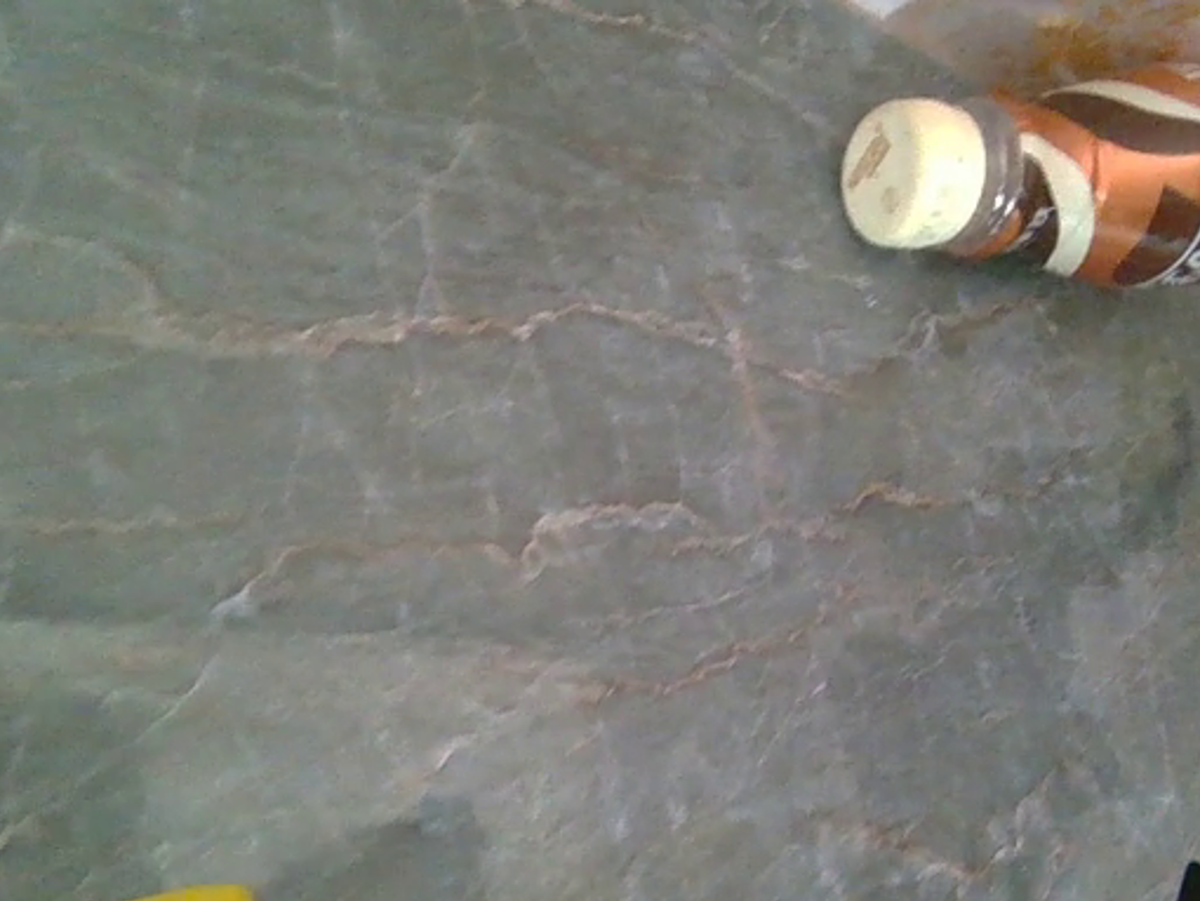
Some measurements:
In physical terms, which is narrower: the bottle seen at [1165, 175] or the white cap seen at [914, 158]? the white cap
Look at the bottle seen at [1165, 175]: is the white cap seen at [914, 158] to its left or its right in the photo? left
